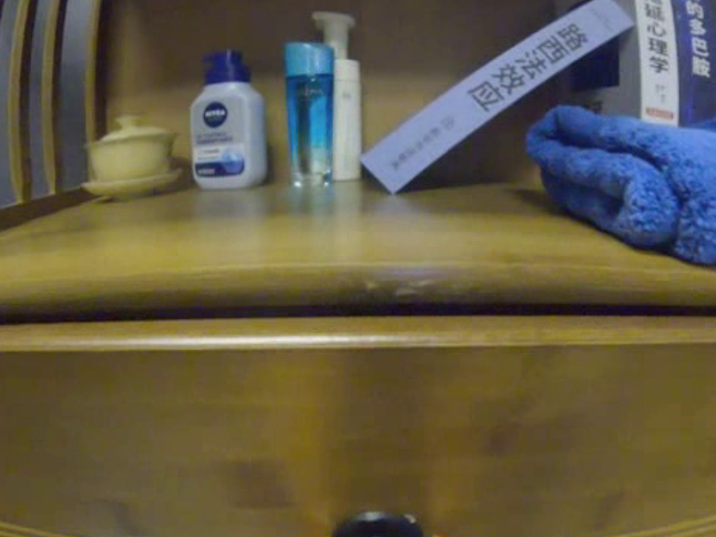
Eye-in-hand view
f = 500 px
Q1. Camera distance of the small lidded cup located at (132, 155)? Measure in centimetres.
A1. 38.3 cm.

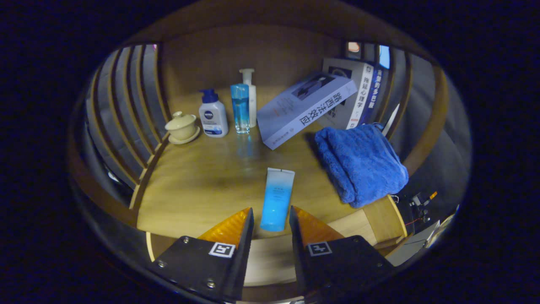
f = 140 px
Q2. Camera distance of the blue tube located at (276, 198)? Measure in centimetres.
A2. 18.3 cm.

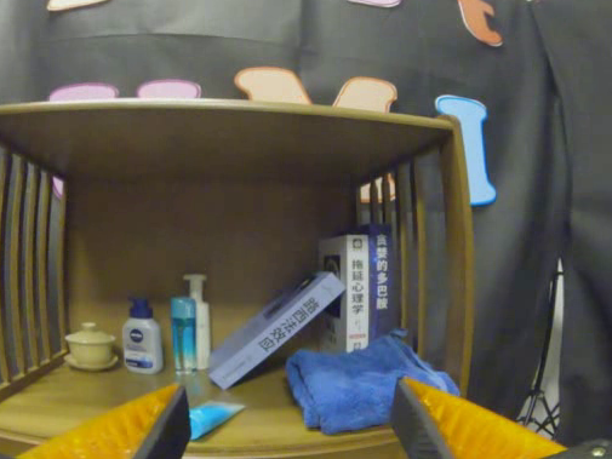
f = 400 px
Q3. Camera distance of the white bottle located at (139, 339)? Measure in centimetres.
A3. 55.9 cm.

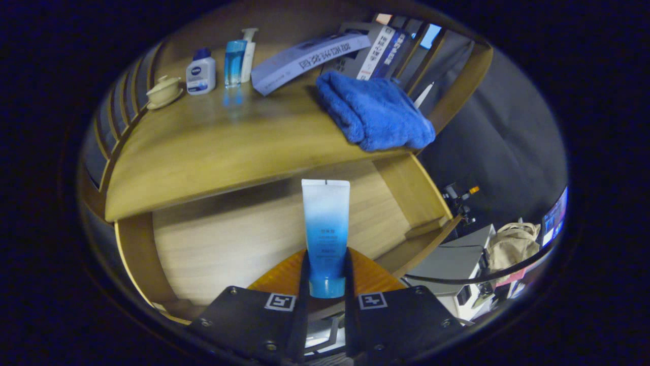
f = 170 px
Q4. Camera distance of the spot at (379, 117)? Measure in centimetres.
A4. 18.7 cm.

